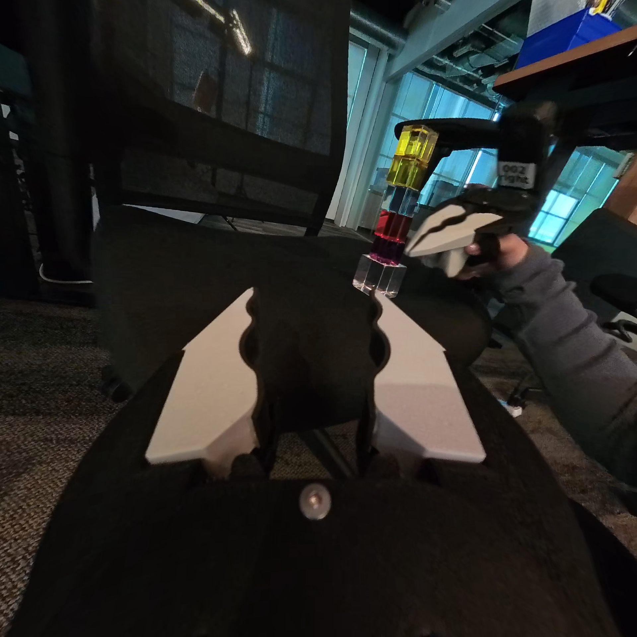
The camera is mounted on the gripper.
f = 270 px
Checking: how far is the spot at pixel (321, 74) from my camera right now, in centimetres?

55.0 centimetres.

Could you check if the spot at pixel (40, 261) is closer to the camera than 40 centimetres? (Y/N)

N.

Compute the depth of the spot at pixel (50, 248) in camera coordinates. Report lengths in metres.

0.964 metres.

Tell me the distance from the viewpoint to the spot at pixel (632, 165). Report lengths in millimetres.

1408 millimetres.

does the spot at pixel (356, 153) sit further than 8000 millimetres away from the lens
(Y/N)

N.

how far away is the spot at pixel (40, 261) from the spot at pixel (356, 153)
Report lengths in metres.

5.176 metres.

